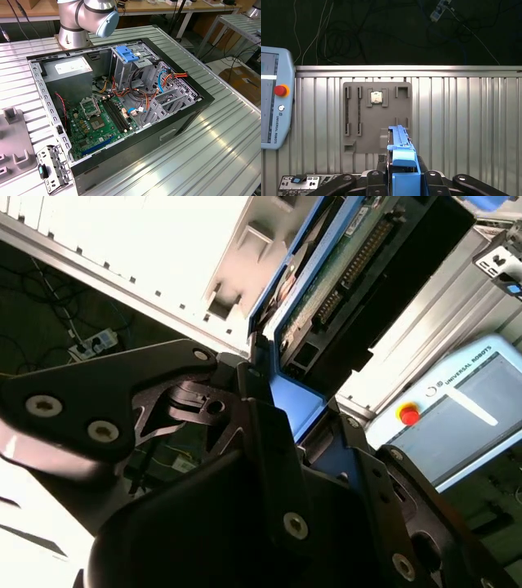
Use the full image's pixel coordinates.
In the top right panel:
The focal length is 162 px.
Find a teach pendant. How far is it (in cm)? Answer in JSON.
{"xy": [273, 101], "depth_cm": 46.5}
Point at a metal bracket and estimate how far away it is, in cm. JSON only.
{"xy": [301, 181], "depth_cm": 36.9}
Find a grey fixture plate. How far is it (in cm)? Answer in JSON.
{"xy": [363, 118], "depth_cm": 49.3}
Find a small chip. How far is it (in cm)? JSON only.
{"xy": [377, 97], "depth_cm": 48.2}
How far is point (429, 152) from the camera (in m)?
0.505
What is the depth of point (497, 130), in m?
0.510
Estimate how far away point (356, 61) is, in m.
1.336
